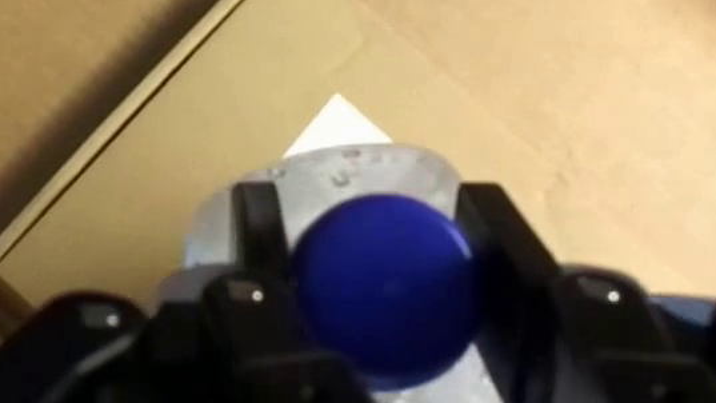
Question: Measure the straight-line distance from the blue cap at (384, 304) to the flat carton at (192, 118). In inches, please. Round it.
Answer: 8 in

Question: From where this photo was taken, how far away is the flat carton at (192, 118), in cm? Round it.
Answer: 34 cm

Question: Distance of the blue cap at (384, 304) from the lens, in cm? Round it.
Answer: 16 cm

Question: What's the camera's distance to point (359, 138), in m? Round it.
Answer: 0.36 m

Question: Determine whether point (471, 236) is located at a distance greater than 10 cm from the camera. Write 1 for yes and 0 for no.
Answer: 1

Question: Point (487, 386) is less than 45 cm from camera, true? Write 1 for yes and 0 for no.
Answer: 1

